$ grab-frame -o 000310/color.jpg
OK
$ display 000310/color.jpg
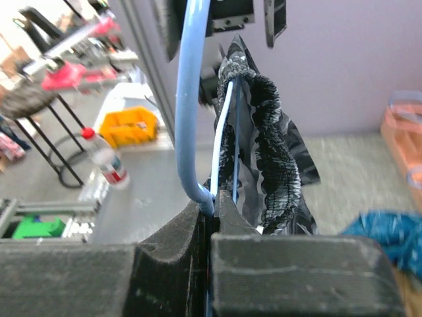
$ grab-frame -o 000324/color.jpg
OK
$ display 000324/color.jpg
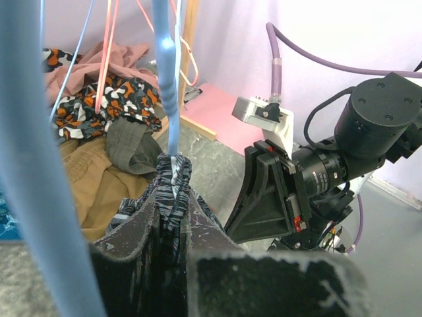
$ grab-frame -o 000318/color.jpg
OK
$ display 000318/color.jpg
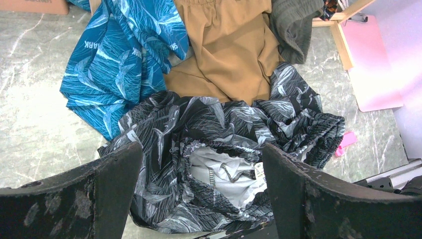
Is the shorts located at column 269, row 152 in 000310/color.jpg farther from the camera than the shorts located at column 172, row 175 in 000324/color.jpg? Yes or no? Yes
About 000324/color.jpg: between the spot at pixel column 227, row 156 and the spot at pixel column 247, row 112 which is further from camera The spot at pixel column 227, row 156
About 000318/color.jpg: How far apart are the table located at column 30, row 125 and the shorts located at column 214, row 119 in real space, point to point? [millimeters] 257 mm
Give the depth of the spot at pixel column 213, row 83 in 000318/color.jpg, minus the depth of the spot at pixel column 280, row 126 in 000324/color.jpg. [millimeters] 80 mm
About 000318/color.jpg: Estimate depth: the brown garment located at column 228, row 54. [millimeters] 393 mm
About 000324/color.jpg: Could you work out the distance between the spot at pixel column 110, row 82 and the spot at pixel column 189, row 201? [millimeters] 712 mm
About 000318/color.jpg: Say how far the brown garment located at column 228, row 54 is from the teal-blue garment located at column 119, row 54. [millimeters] 191 mm
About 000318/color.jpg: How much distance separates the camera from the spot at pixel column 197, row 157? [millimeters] 318 mm
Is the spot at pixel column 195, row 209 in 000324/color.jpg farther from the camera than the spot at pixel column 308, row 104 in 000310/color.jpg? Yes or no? No
